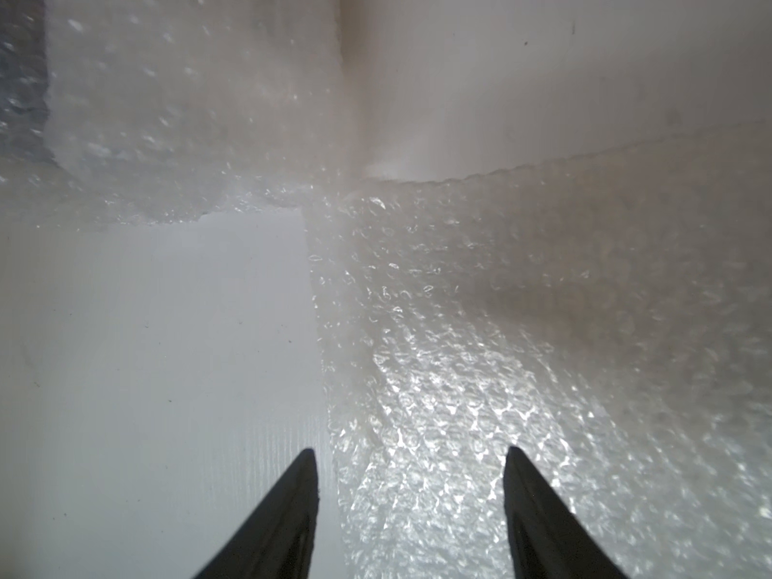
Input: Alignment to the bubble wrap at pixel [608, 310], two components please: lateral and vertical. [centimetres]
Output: right by 8 centimeters, then up by 3 centimeters
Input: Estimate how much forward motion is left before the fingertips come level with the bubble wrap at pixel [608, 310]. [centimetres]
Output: 4 centimeters
